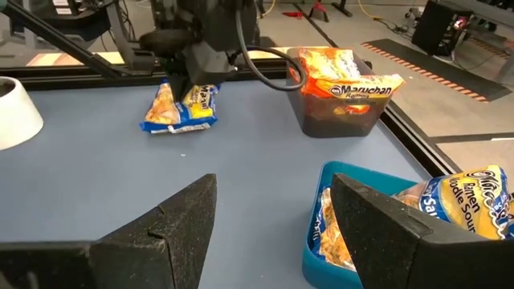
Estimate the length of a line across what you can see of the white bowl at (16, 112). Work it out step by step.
Actual size ~ 8.6 cm
Edge pixels: (22, 84), (22, 142)
Apparent size = 142 - 84 = 58 px
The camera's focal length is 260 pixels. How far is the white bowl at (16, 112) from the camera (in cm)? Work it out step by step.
Depth = focal length * actual size / apparent size = 260 * 8.6 / 58 = 38.6 cm
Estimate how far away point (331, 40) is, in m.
3.042
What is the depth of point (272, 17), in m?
3.615
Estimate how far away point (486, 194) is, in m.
0.203
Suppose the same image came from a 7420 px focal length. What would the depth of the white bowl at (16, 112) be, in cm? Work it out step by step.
Depth = focal length * actual size / apparent size = 7420 * 8.6 / 58 = 1100.2 cm
